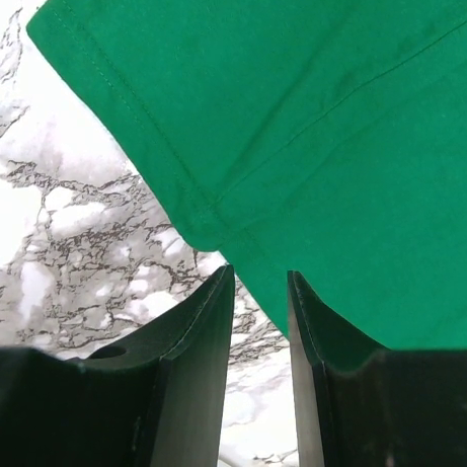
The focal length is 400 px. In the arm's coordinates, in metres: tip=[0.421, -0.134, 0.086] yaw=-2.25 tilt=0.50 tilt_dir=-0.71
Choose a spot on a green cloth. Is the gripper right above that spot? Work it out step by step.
Green cloth: pixel (380, 138)
Where the gripper would land: (260, 221)
Error right in the picture ~ 0.059 m
Error up in the picture ~ 0.043 m
Picture right, in the arm's axes = (cos(yaw), sin(yaw)) = (cos(-2.25), sin(-2.25)) = (-0.628, -0.778)
Picture up, in the arm's axes = (-sin(yaw), cos(yaw)) = (0.778, -0.628)
Move = error right * picture right + error up * picture up = 0.059 * (-0.628, -0.778) + 0.043 * (0.778, -0.628) = (-0.004, -0.073) m
Target = tip + move = (0.421, -0.134) + (-0.004, -0.073) = (0.417, -0.207) m
Distance to move = sqrt((-0.004)**2 + (-0.073)**2) = 0.073 m
Lined up (within 0.02 m)? 0.073 >= 0.02, so no
